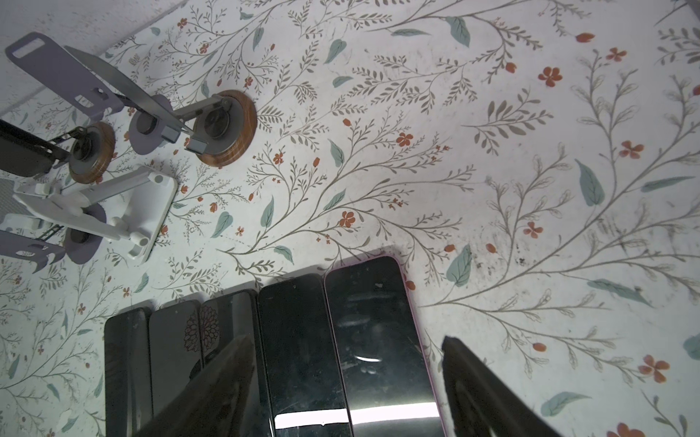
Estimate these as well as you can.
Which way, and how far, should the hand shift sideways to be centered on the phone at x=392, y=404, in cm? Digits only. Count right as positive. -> +4
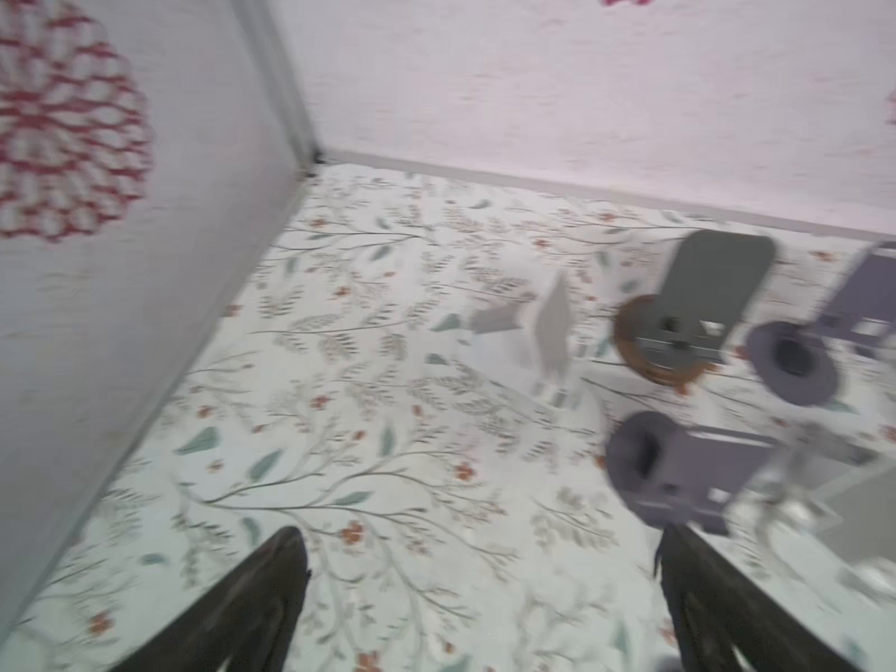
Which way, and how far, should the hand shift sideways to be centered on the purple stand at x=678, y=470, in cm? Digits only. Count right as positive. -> +12
